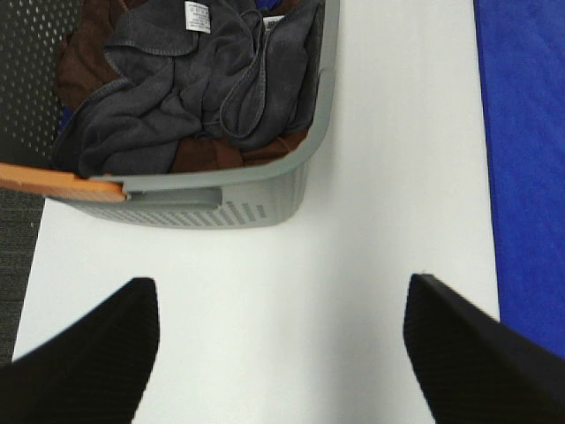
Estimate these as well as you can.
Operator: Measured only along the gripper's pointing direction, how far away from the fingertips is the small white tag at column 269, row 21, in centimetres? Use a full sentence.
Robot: Counting only the direction the gripper points, the small white tag at column 269, row 21 is ahead of the jaw tips by 36.3cm.
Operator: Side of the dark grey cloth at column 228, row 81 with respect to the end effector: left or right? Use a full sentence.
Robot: To reach the dark grey cloth at column 228, row 81, the hand has to go left.
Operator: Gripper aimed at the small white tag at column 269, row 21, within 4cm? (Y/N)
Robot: N.
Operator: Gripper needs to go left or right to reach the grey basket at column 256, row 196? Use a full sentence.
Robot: Compared with the jaws, the grey basket at column 256, row 196 is off to the left.
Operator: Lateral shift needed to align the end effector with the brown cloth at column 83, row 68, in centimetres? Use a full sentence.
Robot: For the fingers to line up with the brown cloth at column 83, row 68, the hand should shift 18.4cm left.
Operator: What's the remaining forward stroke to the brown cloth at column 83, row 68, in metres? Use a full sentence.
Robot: The brown cloth at column 83, row 68 lies ahead of the gripper tips, along the gripper axis, by 0.337m.
